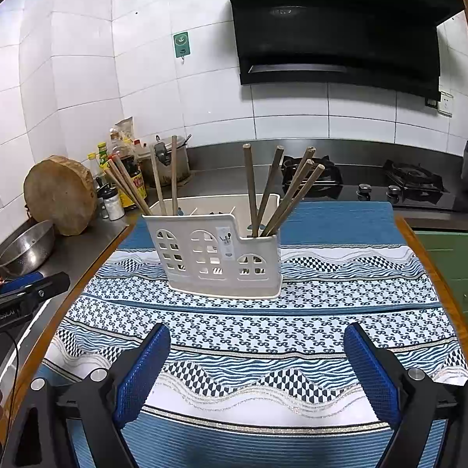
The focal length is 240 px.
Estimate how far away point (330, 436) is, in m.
0.197
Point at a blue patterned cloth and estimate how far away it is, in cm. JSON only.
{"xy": [256, 408], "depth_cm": 23.5}
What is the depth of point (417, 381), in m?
0.065
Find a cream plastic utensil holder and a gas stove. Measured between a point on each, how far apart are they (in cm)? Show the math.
Cream plastic utensil holder: at (207, 251), depth: about 32.7 cm
Gas stove: at (407, 186), depth: about 72.6 cm
Difference in the image plane: about 67.6 cm
Depth difference = 72.6 - 32.7 = 39.9 cm
Straight-line distance = sqrt(difference in the image plane^2 + depth difference^2) = sqrt(67.6^2 + 39.9^2) = 78.5 cm
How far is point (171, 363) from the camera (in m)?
0.290
